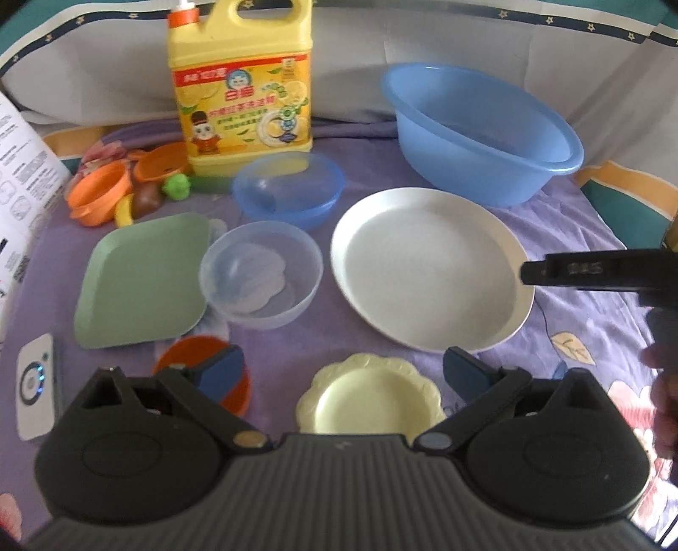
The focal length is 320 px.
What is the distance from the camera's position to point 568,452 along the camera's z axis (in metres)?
0.046

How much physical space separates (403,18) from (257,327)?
436 millimetres

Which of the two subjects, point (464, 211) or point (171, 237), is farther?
point (464, 211)

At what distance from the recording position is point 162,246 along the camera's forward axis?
0.280m

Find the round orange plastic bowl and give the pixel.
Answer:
(237, 392)

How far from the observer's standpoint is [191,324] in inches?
9.03

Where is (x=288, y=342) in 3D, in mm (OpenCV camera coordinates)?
(-39, 53, 229)

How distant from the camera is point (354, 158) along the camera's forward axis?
38.2cm

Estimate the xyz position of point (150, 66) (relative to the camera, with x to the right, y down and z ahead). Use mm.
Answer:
(-261, -280, 302)

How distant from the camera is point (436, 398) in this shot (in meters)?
0.199

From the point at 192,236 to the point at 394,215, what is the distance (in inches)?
8.02

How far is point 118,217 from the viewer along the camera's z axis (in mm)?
286

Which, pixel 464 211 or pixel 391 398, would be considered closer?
pixel 391 398

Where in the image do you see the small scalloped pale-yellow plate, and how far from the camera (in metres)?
(371,396), 0.204 metres

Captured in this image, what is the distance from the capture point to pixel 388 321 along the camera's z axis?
243 mm

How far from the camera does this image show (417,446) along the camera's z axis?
5.9 cm

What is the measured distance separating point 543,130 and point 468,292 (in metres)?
0.294

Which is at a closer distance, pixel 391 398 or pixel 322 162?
pixel 391 398

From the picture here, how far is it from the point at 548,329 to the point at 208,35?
413mm
